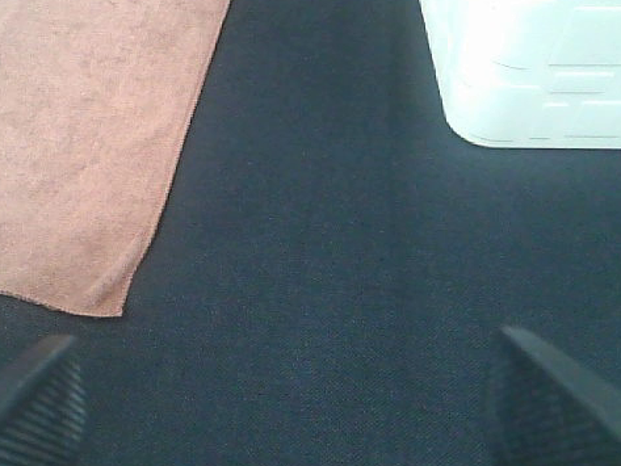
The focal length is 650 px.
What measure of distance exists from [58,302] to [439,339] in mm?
226

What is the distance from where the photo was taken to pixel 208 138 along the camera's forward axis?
1.564 feet

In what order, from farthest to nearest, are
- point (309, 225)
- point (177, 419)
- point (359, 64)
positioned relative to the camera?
point (359, 64) → point (309, 225) → point (177, 419)

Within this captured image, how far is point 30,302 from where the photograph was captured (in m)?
0.387

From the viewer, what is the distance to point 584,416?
9.0 centimetres

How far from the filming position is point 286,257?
41.8cm

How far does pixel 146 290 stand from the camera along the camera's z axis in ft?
1.306

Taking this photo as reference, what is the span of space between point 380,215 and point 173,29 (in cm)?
25.4

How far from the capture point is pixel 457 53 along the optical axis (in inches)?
17.86

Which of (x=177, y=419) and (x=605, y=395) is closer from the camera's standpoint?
(x=605, y=395)

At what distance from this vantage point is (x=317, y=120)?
494 millimetres

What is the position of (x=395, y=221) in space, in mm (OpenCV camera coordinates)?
(57, -8, 441)

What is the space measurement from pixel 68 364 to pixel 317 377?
27.0cm

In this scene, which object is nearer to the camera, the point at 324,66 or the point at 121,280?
the point at 121,280

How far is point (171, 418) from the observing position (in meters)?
0.353

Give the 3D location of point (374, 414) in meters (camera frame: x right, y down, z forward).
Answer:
(0.034, 0.098, 0.361)

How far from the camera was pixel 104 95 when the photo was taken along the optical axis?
0.498 m

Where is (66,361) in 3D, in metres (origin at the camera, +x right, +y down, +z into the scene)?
(-0.041, 0.021, 0.109)

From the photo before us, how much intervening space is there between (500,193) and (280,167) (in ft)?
0.504

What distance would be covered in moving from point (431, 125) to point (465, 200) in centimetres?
7.4

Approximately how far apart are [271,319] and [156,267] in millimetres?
81

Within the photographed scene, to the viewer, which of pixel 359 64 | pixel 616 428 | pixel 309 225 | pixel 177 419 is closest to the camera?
pixel 616 428

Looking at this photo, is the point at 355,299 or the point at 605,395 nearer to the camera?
the point at 605,395
